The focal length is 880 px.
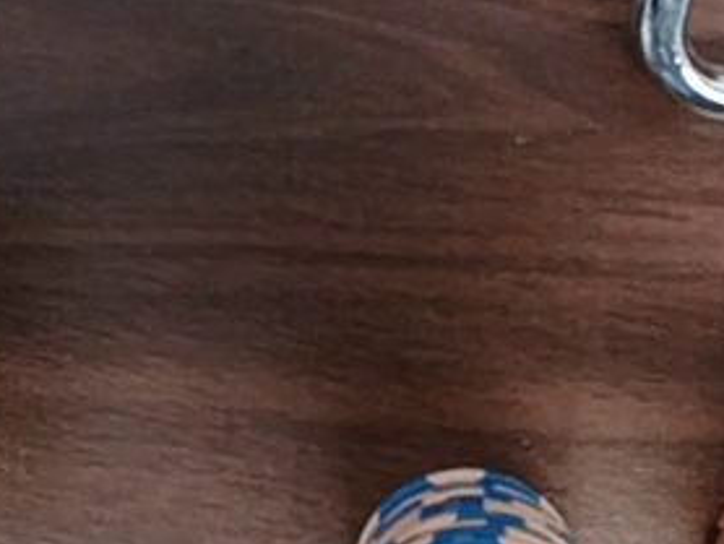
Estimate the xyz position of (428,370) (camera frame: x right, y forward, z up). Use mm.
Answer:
(11, 151, -17)

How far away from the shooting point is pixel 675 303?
0.486 ft

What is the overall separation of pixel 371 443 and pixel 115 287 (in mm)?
53

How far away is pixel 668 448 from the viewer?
148 mm

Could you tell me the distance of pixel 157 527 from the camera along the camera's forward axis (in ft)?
0.507

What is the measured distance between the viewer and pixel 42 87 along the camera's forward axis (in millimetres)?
155

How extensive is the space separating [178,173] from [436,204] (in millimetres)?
46

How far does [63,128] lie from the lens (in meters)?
0.155

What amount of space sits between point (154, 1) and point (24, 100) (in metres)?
0.031

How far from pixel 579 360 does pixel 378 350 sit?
35 millimetres

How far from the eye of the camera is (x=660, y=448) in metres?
0.149

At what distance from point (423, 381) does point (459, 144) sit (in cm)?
4.2

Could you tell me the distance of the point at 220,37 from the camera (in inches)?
6.02

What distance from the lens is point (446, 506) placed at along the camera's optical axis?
0.439 feet

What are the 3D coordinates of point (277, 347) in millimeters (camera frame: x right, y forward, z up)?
(-15, 153, -13)

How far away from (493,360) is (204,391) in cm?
5.1

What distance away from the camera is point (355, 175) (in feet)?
0.497

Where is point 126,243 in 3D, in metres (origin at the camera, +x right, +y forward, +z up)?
(-0.042, 0.154, 0.005)
